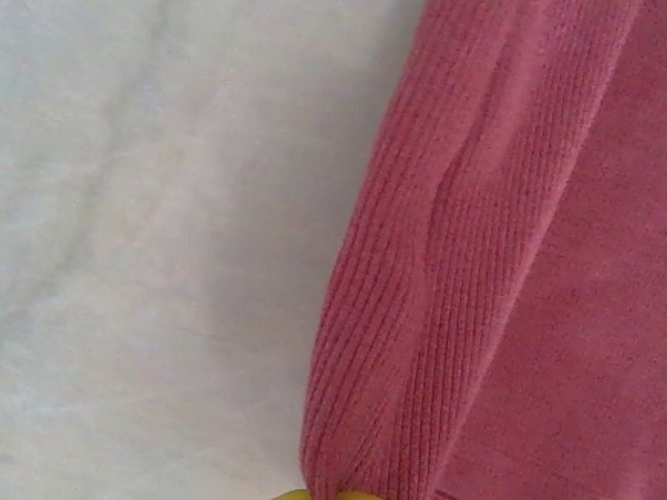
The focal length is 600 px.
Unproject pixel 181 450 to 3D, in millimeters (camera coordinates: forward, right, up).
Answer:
(154, -40, -53)

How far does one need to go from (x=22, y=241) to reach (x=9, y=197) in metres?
0.01

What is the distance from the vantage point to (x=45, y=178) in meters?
0.14

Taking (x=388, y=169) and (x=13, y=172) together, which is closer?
(x=388, y=169)

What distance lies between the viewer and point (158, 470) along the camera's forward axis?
15.5cm

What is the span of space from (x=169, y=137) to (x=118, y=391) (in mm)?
65

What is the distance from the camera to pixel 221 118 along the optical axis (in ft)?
0.45

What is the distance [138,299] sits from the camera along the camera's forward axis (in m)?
0.15

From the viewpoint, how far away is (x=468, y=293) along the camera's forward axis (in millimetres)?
132

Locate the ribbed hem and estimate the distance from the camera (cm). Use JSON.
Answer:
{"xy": [402, 312], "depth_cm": 10.8}

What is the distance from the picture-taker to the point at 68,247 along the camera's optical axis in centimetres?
14.3

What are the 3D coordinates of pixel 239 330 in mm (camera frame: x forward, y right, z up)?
(148, -23, -20)

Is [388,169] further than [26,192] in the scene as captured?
No

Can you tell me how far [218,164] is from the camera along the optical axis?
14.0cm

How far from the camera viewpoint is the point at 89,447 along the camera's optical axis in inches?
6.03

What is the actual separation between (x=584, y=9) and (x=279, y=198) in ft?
0.25

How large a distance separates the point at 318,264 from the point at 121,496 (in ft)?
0.27
